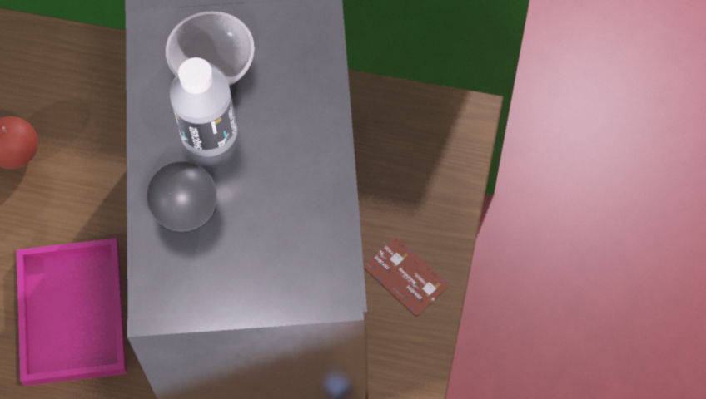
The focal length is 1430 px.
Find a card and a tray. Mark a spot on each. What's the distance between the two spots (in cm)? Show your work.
Card: pixel (406, 276), depth ≈ 163.9 cm
Tray: pixel (71, 312), depth ≈ 162.4 cm
Difference across the image ≈ 38.4 cm
Depth difference = 163.9 - 162.4 = 1.5 cm
Distance = √(difference across the image² + depth difference²) = √(38.4² + 1.5²) = 38.4 cm
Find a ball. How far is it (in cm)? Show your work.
Position in the image: (181, 196)
Edges: (156, 171), (206, 221)
Apparent size = √((206 - 156)² + (221 - 171)²) = 71 px
True size ≈ 6.4 cm
Depth = focal length · true size / apparent size = 1430 · 6.4 / 71 = 128.9 cm
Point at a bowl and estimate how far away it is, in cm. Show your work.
Position in the image: (211, 44)
Edges: (168, 38), (253, 53)
Apparent size = √((253 - 168)² + (53 - 38)²) = 86 px
True size ≈ 8.6 cm
Depth = focal length · true size / apparent size = 1430 · 8.6 / 86 = 143.0 cm
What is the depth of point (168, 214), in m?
1.311
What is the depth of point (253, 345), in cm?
136.2
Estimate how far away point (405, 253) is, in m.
1.650
